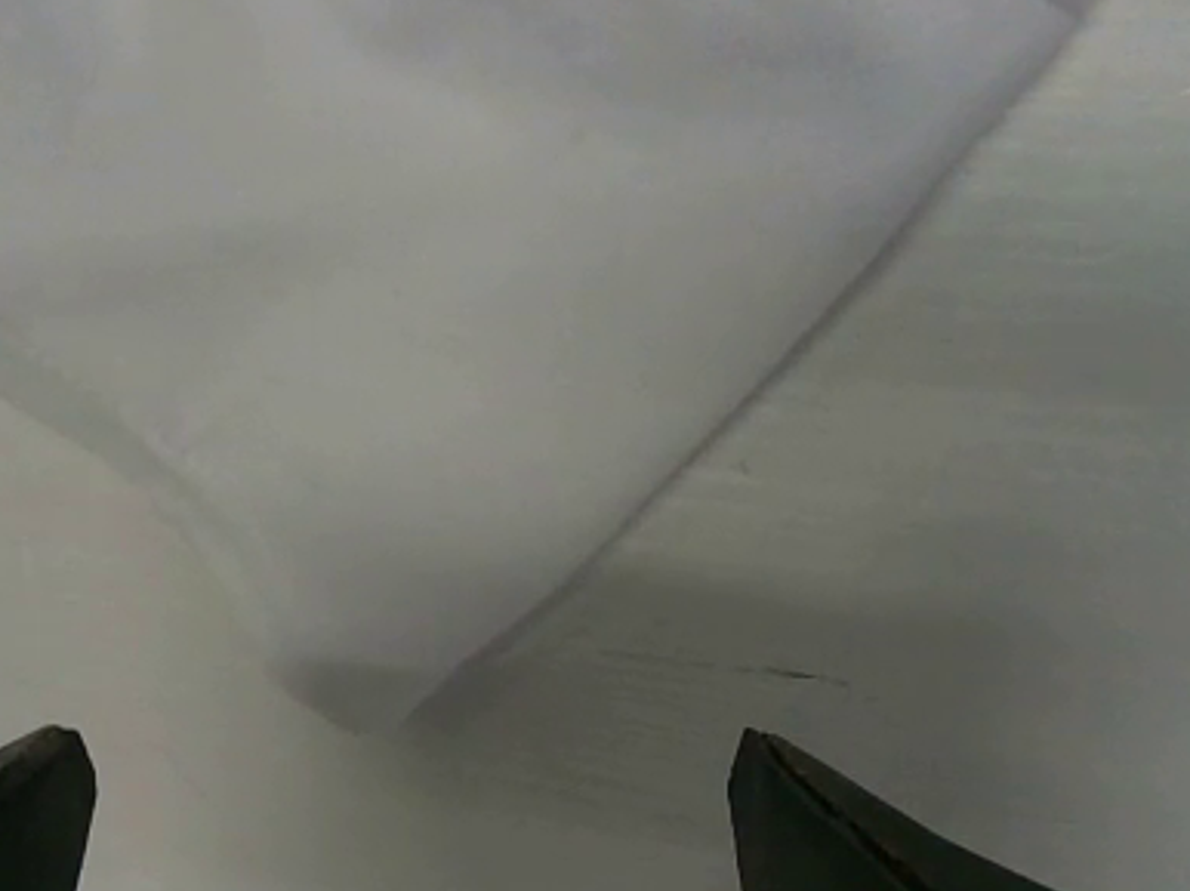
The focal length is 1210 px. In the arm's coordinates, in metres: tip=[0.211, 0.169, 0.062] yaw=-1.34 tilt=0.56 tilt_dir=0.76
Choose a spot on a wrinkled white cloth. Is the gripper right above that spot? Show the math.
Wrinkled white cloth: at (386, 208)
Spot straight below the gripper: (517, 610)
Gap right in the picture ≈ -0.021 m
Gap up in the picture ≈ 0.061 m
Picture right, in the arm's axes = (cos(yaw), sin(yaw)) = (cos(-1.34), sin(-1.34)) = (0.229, -0.973)
Picture up, in the arm's axes = (-sin(yaw), cos(yaw)) = (0.973, 0.229)
Move = gap right · picture right + gap up · picture up = -0.021 · (0.229, -0.973) + 0.061 · (0.973, 0.229) = (0.055, 0.034) m
Target = tip + move = (0.211, 0.169) + (0.055, 0.034) = (0.266, 0.203) m
Distance to move = √(0.055² + 0.034²) = 0.065 m
Lined up (within 0.02 m)? 0.065 ≥ 0.02, so no
